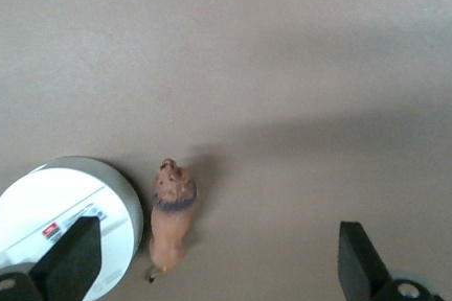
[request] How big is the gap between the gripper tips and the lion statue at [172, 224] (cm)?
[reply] 14.7 centimetres
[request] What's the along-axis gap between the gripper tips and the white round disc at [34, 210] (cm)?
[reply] 15.2 centimetres
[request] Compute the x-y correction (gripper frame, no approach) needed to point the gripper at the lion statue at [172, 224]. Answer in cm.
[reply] Left 4.5 centimetres; down 4.8 centimetres
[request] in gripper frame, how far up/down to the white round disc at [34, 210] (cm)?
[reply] Down 4.6 centimetres
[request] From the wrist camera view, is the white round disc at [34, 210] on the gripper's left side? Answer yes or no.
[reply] Yes
